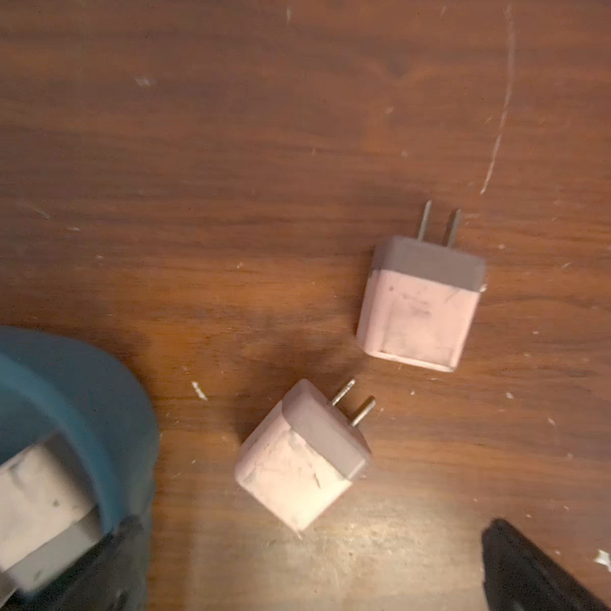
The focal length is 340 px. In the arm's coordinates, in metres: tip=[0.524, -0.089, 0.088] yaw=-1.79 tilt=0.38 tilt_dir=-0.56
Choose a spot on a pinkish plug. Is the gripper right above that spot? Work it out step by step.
Pinkish plug: at (304, 454)
Where the gripper would land: (296, 446)
Gap right in the picture ≈ 0.003 m
Gap up in the picture ≈ -0.002 m
Picture right, in the arm's axes = (cos(yaw), sin(yaw)) = (cos(-1.79), sin(-1.79)) = (-0.217, -0.976)
Picture up, in the arm's axes = (-sin(yaw), cos(yaw)) = (0.976, -0.217)
Move = gap right * picture right + gap up * picture up = 0.003 * (-0.217, -0.976) + (-0.002) * (0.976, -0.217) = (-0.003, -0.002) m
New position = tip + move = (0.524, -0.089) + (-0.003, -0.002) = (0.521, -0.091) m
Length of the move = sqrt((-0.003)^2 + (-0.002)^2) = 0.004 m
Lined up (within 0.02 m)? 0.004 < 0.02, so yes
